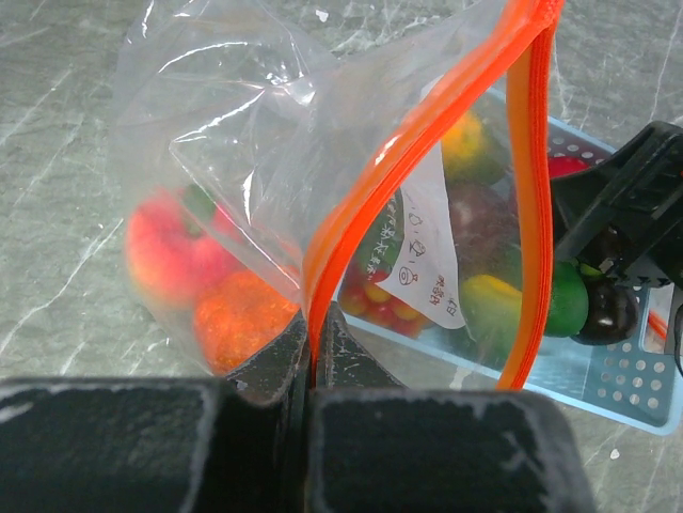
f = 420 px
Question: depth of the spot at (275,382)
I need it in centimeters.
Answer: 8.5

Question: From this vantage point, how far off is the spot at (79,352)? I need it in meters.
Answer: 0.308

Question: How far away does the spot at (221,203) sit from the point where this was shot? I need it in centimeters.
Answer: 33.8

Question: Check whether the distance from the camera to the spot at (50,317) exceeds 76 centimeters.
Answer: no

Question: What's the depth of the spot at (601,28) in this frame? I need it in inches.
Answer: 18.6

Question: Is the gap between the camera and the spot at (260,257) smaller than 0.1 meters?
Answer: no

